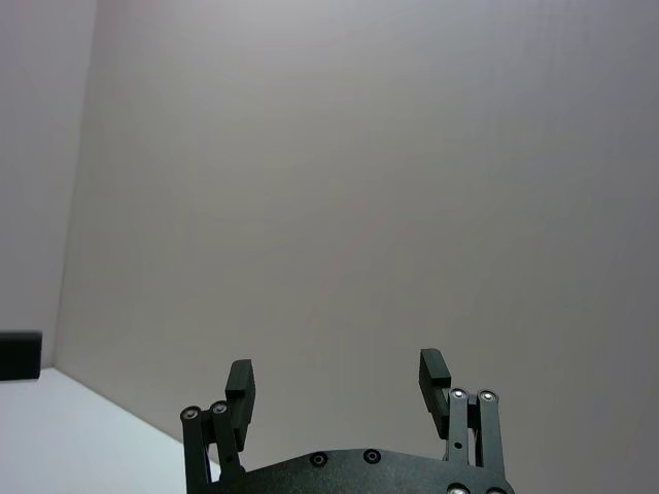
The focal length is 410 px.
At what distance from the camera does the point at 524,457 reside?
1.224ft

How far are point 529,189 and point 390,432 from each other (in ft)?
0.944

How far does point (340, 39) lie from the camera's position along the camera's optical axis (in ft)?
1.495

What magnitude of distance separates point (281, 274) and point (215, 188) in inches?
6.07

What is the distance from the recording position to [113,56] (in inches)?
25.34

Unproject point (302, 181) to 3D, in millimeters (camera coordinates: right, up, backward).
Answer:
(-35, 78, -481)

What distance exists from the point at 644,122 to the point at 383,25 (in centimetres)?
26.4

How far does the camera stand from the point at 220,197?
0.540 m

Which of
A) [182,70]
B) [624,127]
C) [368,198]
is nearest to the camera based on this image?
[624,127]

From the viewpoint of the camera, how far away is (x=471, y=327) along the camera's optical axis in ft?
1.294

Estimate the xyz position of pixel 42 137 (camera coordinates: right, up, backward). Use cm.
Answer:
(-46.2, 17.6, -64.0)

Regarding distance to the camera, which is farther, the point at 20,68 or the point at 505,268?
the point at 20,68

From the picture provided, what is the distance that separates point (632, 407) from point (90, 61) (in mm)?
858

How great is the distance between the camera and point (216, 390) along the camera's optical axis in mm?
549

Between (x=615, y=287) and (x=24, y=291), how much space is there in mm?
828

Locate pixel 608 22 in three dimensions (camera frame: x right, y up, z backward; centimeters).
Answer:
(23.7, 19.3, -34.4)

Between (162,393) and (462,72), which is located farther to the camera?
(162,393)

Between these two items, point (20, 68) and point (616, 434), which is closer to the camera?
point (616, 434)

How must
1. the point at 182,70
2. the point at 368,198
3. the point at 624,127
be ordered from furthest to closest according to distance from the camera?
the point at 182,70 → the point at 368,198 → the point at 624,127

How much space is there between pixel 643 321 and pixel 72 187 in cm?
81.2

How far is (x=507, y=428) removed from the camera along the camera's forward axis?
0.381 meters

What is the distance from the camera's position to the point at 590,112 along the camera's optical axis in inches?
13.77

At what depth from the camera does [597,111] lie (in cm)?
34.7
